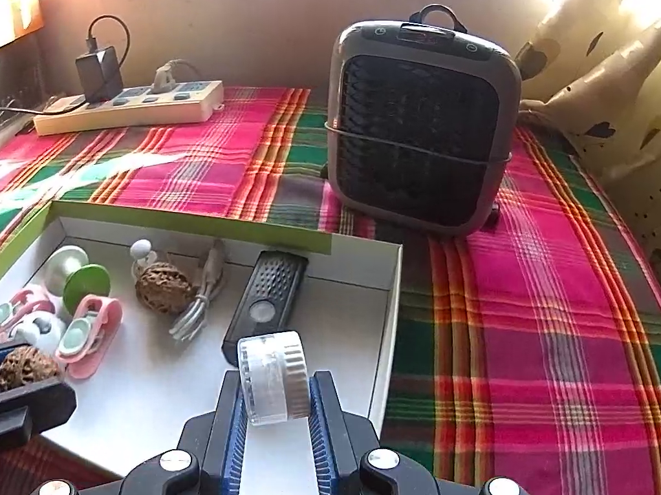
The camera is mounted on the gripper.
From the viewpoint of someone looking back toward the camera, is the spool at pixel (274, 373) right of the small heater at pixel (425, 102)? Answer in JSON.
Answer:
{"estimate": "yes"}
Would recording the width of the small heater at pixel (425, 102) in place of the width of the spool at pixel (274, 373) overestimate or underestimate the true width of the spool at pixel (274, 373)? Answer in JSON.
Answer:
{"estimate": "overestimate"}
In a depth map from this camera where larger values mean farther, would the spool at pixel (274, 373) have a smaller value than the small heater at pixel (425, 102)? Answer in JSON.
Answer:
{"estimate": "yes"}
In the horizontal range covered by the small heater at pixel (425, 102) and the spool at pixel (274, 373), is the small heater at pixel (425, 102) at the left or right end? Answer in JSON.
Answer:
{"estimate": "right"}
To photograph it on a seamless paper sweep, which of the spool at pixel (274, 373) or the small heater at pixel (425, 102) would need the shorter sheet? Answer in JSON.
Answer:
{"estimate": "the spool"}
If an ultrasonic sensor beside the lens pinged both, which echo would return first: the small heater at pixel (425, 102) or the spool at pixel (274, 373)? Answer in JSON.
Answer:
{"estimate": "the spool"}
